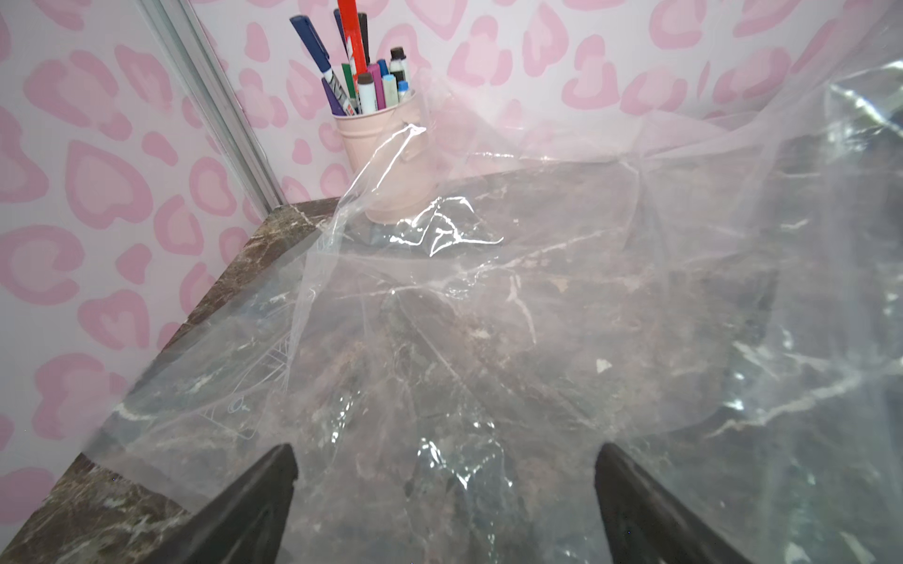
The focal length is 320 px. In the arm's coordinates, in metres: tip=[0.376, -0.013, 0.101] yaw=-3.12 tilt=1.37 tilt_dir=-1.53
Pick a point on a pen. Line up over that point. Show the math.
Pen: at (302, 24)
Going straight down, the gripper lands at: (465, 548)
Gap right in the image ≈ -0.104 m
Gap up in the image ≈ 0.292 m
Image right, in the arm's axes = (cos(yaw), sin(yaw)) = (cos(-3.12), sin(-3.12)) = (-1.000, -0.022)
Image up, in the arm's axes = (-sin(yaw), cos(yaw)) = (0.022, -1.000)
Move = gap right × image right + gap up × image up = -0.104 × (-1.000, -0.022) + 0.292 × (0.022, -1.000) = (0.110, -0.290) m
New position = tip + move = (0.376, -0.013) + (0.110, -0.290) = (0.486, -0.303) m
Length of the move = √(0.110² + (-0.290)²) = 0.310 m
Lined up before moving (within 0.02 m)? 0.310 ≥ 0.02, so no
